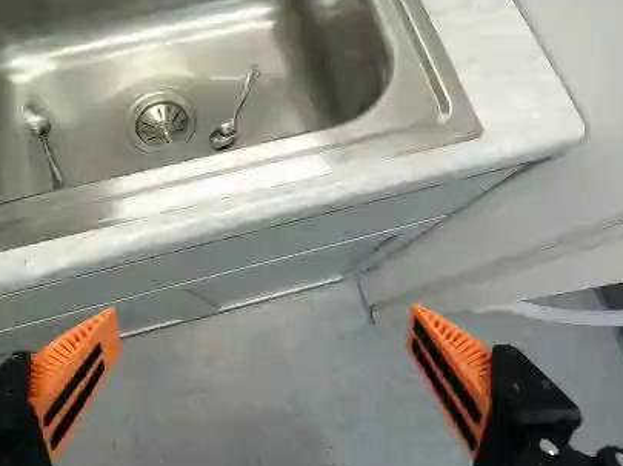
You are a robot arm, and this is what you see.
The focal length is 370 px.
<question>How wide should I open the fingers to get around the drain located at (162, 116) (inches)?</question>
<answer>roughly 3.7 in</answer>
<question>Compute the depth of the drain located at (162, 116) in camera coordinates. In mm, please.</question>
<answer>roughly 582 mm</answer>
